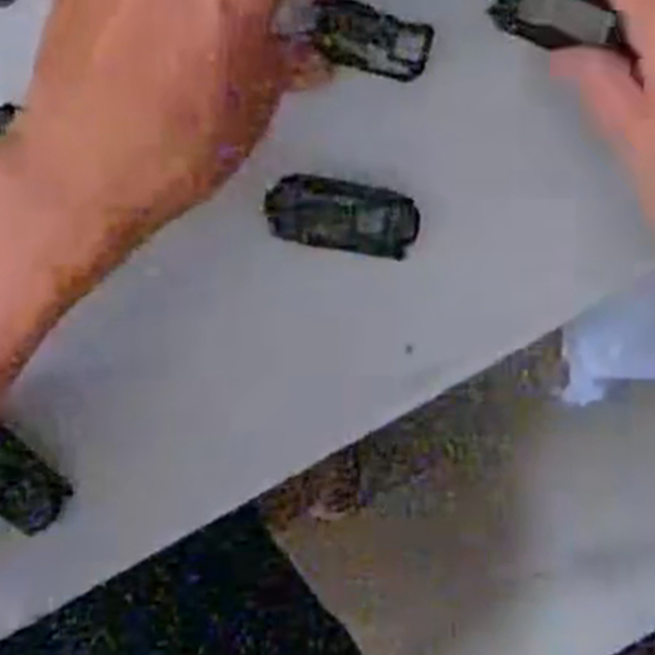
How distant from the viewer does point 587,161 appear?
0.381 meters

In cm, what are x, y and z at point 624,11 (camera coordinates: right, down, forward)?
(9.6, -10.1, 36.5)

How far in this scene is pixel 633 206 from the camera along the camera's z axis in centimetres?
37.8

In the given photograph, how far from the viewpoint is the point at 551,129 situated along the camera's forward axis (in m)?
0.383

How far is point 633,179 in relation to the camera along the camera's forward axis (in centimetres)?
37.6

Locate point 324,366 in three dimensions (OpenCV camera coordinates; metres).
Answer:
(-0.001, 0.017, 0.477)

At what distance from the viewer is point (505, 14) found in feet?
1.238

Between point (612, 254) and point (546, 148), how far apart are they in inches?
1.69

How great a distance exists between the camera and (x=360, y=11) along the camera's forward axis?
0.371m

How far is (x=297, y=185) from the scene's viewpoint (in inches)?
14.62

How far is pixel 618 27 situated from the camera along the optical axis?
0.366 m

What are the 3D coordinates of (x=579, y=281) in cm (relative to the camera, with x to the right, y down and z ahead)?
(8.9, -1.6, 39.0)

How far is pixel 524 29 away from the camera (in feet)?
1.236
